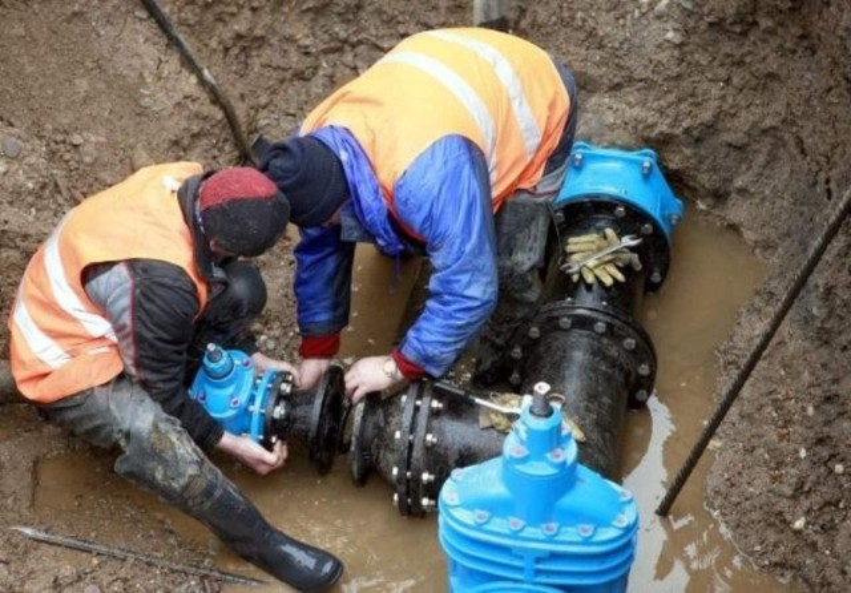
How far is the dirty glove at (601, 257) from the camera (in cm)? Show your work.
Endpoints: (561, 267), (641, 267)
True size ~ 26.0 cm
Apparent size = 641 - 561 = 80 px
Focal length ~ 1130 px
Distance = focal length * true size / apparent size = 1130 * 26.0 / 80 = 367.2 cm
